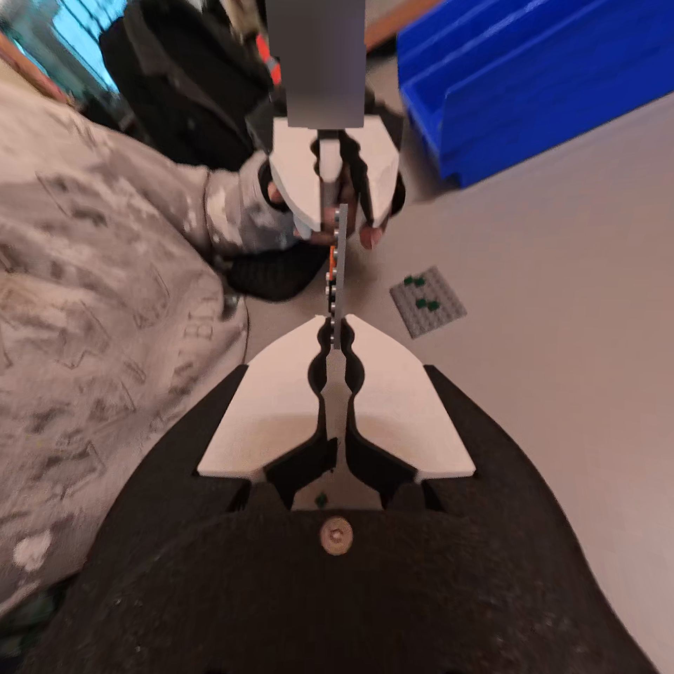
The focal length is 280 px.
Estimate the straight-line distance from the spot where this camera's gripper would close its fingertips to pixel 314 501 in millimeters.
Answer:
157

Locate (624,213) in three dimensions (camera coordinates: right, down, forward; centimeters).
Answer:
(22.0, -9.5, 21.7)

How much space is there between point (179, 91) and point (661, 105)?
100.6cm

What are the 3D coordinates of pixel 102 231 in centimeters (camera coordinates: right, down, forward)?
(-21.2, -9.5, 25.6)

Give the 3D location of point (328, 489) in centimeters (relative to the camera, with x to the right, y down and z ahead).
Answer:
(-0.7, 11.9, 22.0)

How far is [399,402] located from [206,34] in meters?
1.351

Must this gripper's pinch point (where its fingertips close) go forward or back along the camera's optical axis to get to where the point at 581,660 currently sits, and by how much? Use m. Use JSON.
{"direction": "back", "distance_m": 0.107}

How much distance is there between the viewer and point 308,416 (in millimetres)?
77

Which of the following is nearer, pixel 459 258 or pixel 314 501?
pixel 314 501

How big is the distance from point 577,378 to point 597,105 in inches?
9.93

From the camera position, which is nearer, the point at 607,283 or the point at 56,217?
the point at 607,283

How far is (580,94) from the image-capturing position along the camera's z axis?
240 mm

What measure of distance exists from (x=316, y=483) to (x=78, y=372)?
20.4cm

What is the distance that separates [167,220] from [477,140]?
36.1cm

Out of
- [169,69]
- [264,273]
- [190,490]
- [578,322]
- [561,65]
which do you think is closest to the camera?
[190,490]

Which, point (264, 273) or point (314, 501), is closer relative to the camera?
point (314, 501)

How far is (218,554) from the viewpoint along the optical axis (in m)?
0.047

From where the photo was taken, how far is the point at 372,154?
159 mm

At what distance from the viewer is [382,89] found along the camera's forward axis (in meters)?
0.529

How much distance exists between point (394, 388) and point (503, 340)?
0.168m

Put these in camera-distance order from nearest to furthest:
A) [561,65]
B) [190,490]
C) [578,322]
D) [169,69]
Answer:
[190,490] → [578,322] → [561,65] → [169,69]

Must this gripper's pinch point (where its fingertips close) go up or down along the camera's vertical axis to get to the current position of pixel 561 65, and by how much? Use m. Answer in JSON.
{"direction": "up", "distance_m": 0.203}

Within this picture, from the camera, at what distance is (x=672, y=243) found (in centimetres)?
19.2

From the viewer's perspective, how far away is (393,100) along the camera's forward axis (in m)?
0.486

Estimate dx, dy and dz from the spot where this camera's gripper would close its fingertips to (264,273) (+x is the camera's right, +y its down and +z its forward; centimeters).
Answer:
(-9.5, -7.5, 22.9)

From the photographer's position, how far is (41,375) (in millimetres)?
203

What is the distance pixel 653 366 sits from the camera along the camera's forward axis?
6.56 inches
